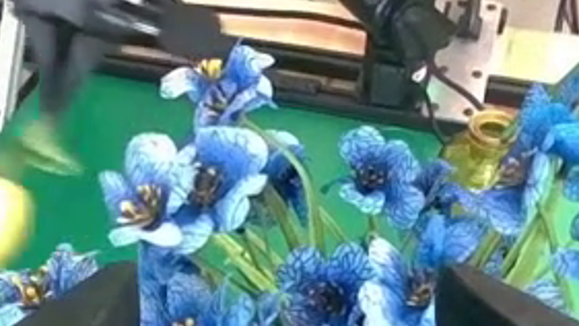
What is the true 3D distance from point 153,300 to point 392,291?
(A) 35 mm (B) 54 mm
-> B
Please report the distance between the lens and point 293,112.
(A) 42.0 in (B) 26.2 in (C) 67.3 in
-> B
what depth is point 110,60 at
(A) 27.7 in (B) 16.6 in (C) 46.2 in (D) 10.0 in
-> A
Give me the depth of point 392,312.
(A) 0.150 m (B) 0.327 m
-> A
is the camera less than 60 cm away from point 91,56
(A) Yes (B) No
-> A
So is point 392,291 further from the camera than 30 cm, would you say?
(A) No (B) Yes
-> A
